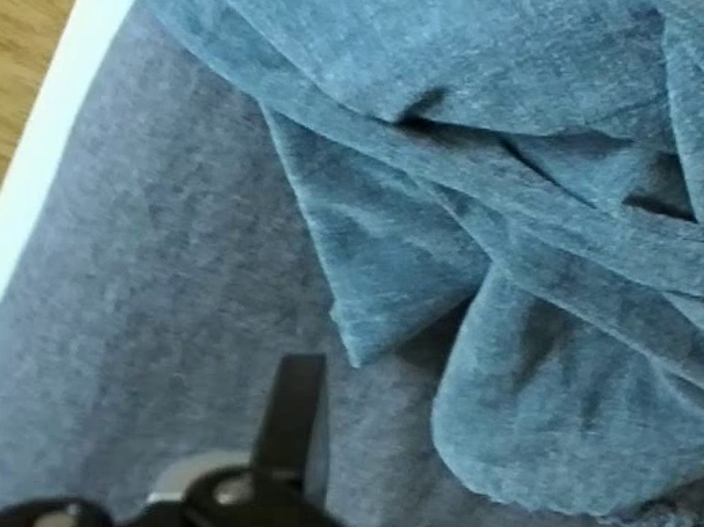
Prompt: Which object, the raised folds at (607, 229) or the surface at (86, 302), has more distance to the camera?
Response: the surface at (86, 302)

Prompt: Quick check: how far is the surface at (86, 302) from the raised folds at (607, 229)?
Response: roughly 438 mm

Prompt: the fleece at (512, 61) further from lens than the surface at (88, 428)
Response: no

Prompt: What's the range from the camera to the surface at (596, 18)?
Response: roughly 550 mm

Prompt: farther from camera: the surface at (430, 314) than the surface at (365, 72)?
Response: yes

